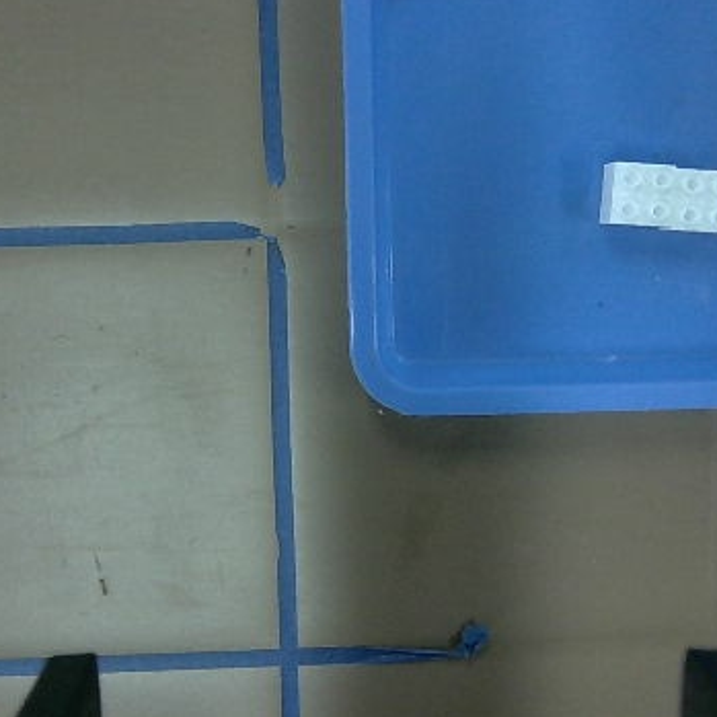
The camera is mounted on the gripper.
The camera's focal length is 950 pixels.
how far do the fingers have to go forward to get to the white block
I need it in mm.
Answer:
345 mm
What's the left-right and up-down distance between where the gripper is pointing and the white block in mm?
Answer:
right by 154 mm, up by 84 mm
